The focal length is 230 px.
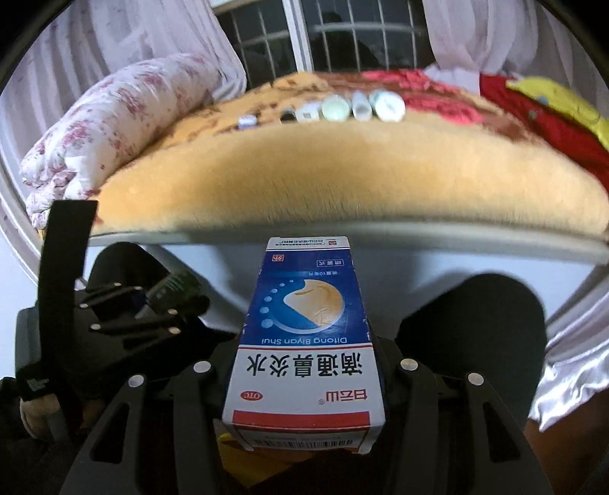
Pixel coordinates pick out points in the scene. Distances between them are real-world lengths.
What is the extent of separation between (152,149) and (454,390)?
2.146 ft

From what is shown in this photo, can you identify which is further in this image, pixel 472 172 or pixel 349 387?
pixel 472 172

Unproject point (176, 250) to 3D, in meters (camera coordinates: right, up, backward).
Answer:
(-0.200, 0.021, -0.322)

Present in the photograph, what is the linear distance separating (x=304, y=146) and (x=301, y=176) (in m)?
0.032

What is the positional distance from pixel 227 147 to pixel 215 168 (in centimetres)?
3.1

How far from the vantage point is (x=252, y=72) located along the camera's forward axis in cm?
69.2

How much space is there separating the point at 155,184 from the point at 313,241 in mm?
222

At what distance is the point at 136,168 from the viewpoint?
27.6cm

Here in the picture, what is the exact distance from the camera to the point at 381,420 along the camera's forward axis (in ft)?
0.192

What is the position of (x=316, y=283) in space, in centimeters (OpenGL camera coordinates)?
(0.5, -0.9, -11.2)

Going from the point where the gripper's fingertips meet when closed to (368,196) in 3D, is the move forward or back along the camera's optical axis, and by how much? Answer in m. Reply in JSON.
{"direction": "forward", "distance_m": 0.040}

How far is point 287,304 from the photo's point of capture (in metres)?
0.103

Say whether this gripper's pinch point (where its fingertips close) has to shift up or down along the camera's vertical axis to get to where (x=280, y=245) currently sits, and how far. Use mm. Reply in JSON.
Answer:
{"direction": "up", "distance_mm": 47}

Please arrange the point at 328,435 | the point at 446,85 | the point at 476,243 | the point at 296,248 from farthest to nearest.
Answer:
the point at 446,85
the point at 476,243
the point at 296,248
the point at 328,435

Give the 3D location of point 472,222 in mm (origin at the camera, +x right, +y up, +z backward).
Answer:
(150, 37, -171)

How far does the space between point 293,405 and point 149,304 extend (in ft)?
0.544

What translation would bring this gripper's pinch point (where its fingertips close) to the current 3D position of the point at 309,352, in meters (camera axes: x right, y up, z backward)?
(0.000, 0.004, 0.048)

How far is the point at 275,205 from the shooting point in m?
0.192

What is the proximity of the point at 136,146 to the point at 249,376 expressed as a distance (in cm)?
57.4

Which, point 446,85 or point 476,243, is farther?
point 446,85

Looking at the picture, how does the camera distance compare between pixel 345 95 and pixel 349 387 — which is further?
pixel 345 95

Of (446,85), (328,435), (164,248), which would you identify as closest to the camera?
(328,435)

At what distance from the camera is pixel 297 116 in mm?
327

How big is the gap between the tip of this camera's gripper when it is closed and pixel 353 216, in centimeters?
10.0

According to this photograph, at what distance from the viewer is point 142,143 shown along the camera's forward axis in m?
0.405

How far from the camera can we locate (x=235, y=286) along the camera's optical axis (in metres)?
0.371

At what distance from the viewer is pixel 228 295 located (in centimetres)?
40.5
